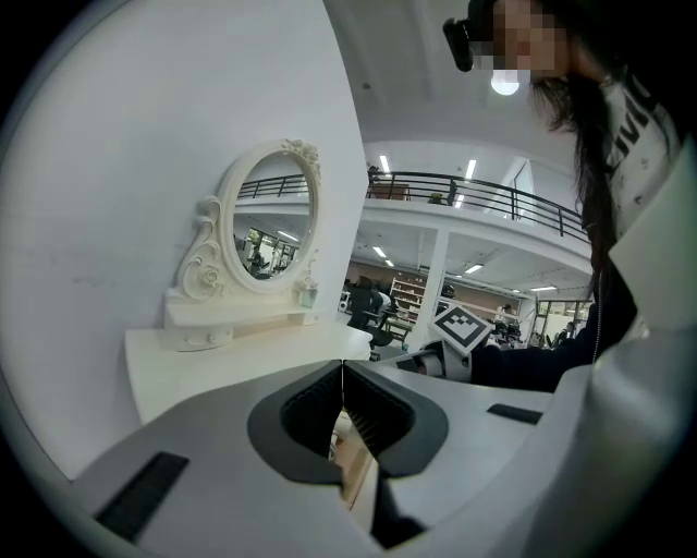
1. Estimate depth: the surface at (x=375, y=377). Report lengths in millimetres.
Its depth is about 81 mm.
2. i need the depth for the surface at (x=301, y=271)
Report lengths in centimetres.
It's roughly 82.4 cm from the lens.
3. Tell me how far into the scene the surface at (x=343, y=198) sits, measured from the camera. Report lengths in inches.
Approximately 42.1 in.
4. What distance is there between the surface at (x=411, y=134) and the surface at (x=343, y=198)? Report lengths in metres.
Roughly 4.269 m.
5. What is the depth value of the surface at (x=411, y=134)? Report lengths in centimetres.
About 330.6 cm from the camera.
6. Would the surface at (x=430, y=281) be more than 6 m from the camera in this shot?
no
